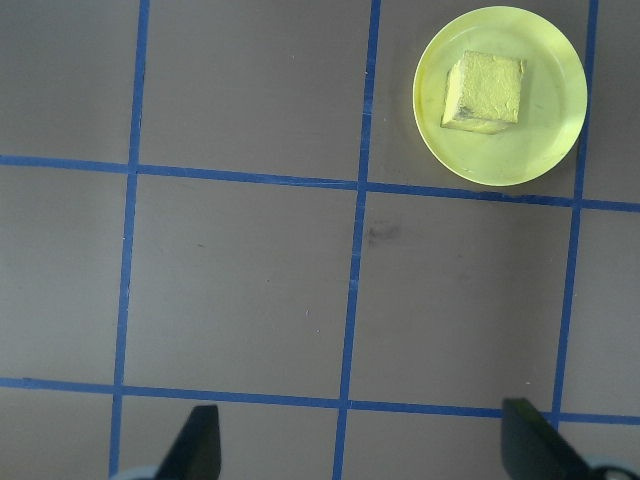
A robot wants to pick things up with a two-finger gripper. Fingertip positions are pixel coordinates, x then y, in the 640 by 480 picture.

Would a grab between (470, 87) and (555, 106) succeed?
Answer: No

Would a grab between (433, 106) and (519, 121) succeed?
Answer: Yes

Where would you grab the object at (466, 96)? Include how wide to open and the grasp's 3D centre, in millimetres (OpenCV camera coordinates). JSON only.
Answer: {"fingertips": [[435, 91], [522, 103]], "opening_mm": 89, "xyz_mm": [154, -141, 460]}

